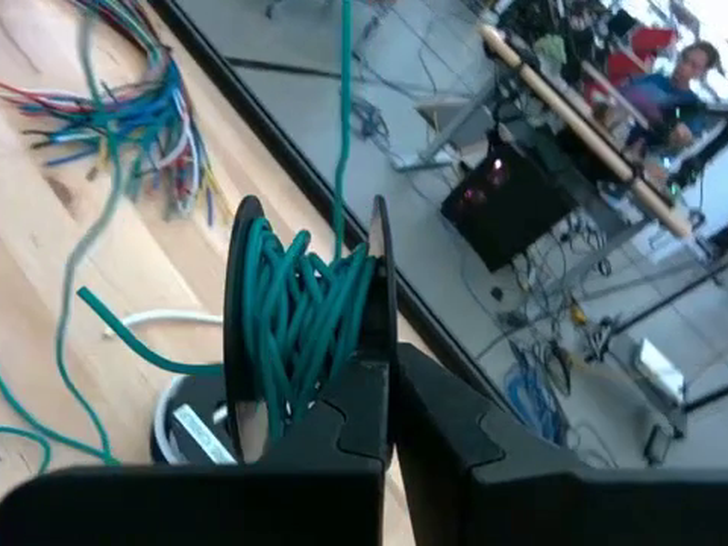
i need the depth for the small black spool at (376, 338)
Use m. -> 0.103 m
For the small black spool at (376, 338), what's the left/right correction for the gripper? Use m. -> Left: 0.004 m
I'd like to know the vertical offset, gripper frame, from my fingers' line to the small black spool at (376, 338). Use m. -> Up: 0.007 m
